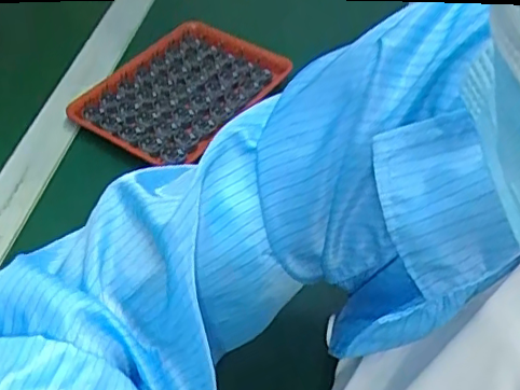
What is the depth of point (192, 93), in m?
0.677
